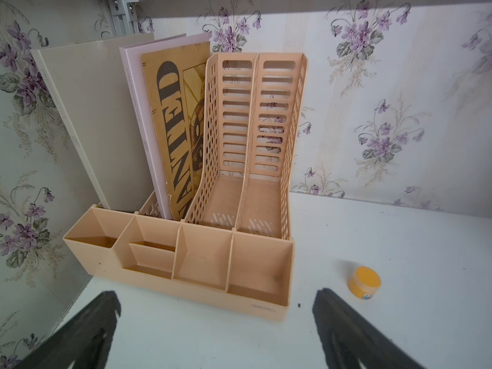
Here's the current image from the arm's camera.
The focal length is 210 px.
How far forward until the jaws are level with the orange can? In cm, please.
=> 14.1 cm.
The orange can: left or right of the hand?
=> Right.
